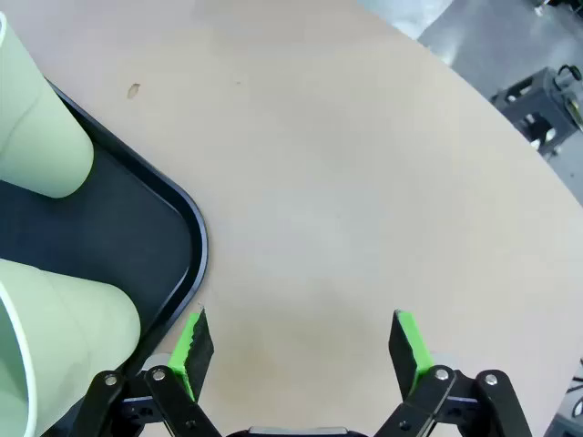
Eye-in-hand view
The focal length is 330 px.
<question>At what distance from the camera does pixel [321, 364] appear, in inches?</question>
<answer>9.5 inches</answer>
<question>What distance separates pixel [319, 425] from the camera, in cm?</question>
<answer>23.3 centimetres</answer>
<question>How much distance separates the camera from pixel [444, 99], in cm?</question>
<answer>29.9 centimetres</answer>
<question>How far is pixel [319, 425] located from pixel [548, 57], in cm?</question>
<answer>257.6 centimetres</answer>
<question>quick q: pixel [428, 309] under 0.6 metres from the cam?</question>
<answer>yes</answer>
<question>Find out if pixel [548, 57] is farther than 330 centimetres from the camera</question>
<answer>no</answer>
